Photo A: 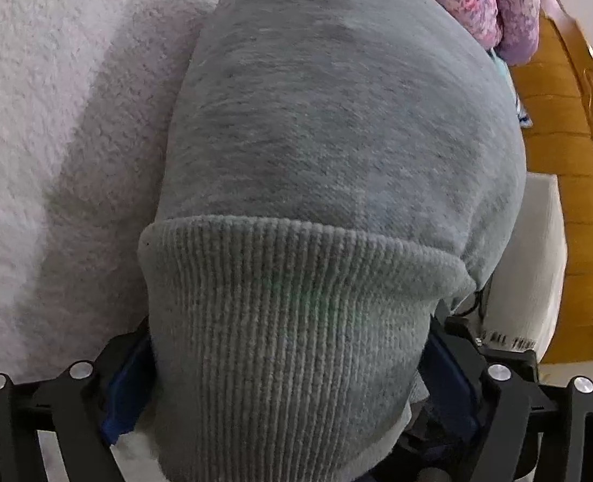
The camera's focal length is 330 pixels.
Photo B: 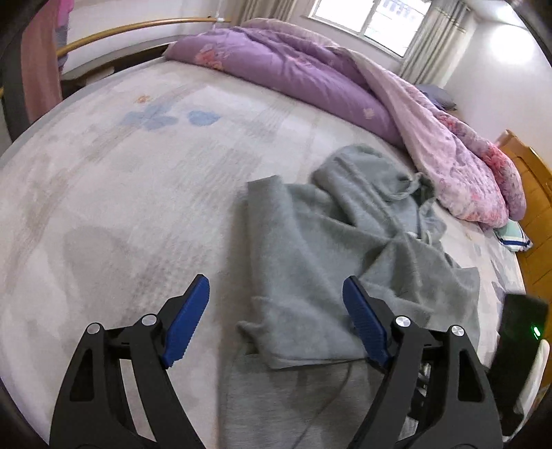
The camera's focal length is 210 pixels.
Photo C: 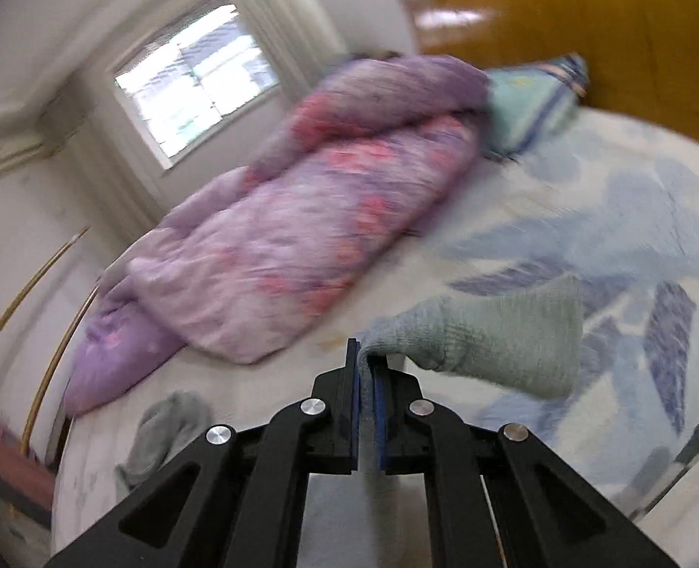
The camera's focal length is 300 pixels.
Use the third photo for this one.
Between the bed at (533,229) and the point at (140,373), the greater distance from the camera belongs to the point at (140,373).
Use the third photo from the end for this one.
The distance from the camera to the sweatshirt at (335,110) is eight centimetres.
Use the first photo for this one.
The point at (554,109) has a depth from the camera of ninety-nine centimetres.
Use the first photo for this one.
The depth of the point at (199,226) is seven centimetres.
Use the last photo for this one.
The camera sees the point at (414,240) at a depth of fifty-two centimetres.
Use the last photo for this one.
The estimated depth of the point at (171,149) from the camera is two hundred sixty-four centimetres.
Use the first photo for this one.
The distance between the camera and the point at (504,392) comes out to seven centimetres.
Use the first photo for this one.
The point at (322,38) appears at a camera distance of eight centimetres.
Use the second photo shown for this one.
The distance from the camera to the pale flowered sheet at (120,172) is twenty-four centimetres.
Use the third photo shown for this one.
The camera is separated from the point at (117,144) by two hundred twenty-two centimetres.
